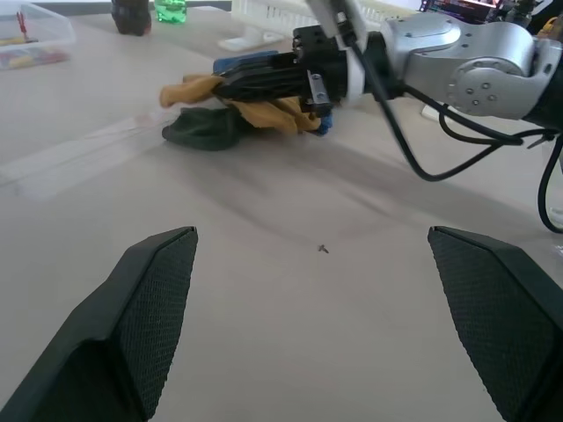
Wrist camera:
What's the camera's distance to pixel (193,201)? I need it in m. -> Around 0.254 metres.
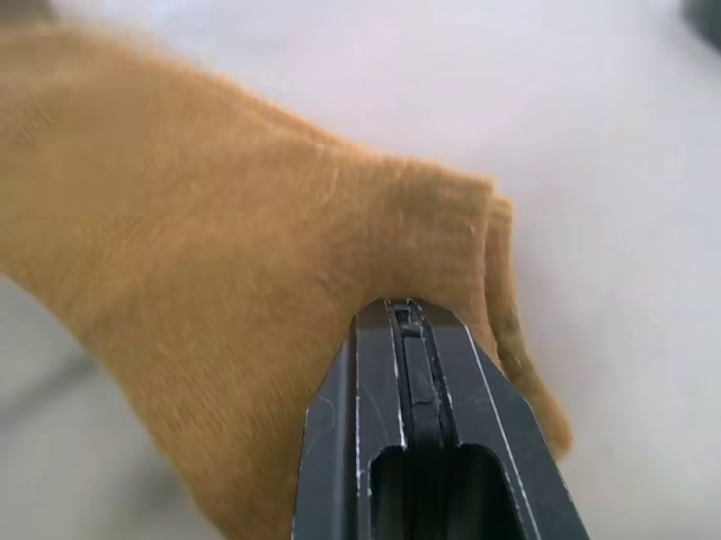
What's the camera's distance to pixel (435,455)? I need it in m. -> Around 0.058 metres.
